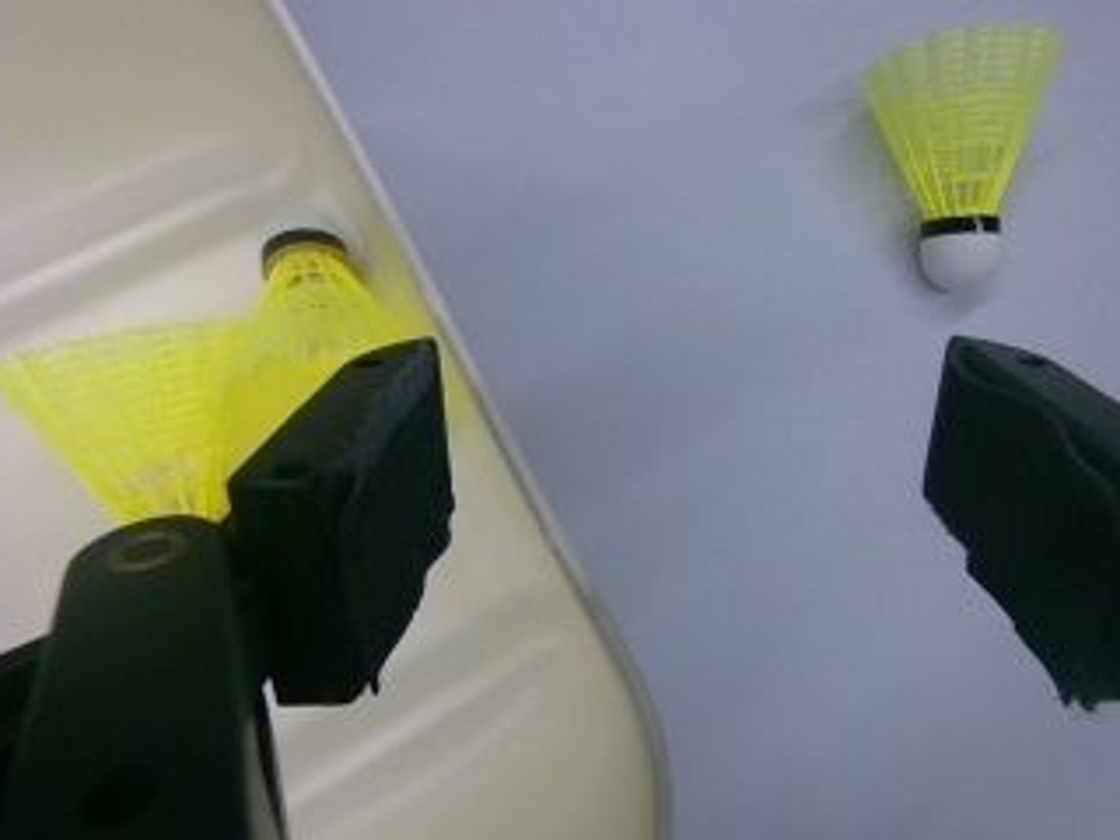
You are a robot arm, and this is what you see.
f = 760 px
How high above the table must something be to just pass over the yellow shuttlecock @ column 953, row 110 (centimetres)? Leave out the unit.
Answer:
5.6
